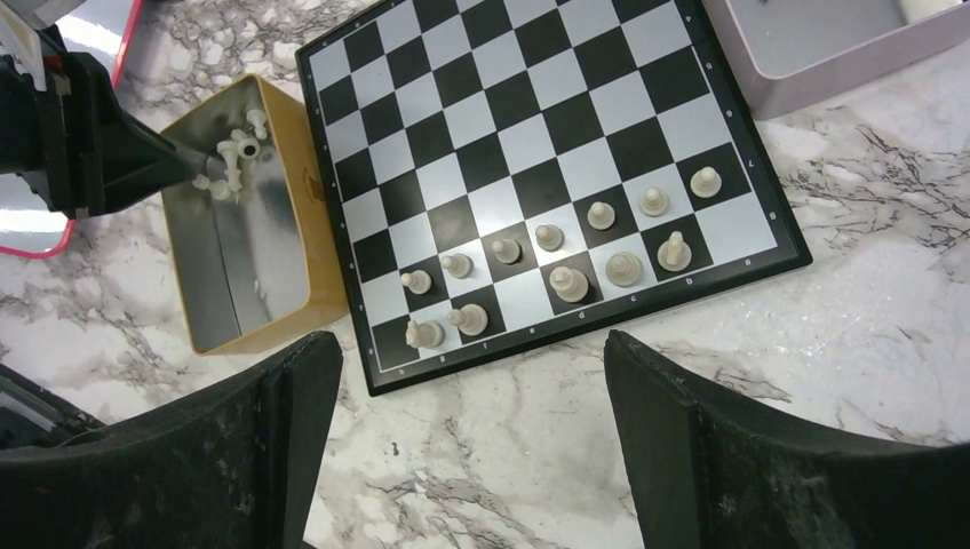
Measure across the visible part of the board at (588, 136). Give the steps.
Physical span ≈ 28.0 cm
Edges: (330, 212), (738, 92)
Span in pixels = sqrt((738 - 330)^2 + (212 - 92)^2) = 425 px
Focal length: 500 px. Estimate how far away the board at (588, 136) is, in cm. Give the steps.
Depth = focal length * physical span / span in pixels = 500 * 28.0 / 425 = 32.9 cm
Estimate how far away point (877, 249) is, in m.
0.261
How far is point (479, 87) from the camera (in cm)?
33.5
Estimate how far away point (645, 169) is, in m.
0.291
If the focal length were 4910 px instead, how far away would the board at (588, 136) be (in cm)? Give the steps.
Depth = focal length * physical span / span in pixels = 4910 * 28.0 / 425 = 323.5 cm
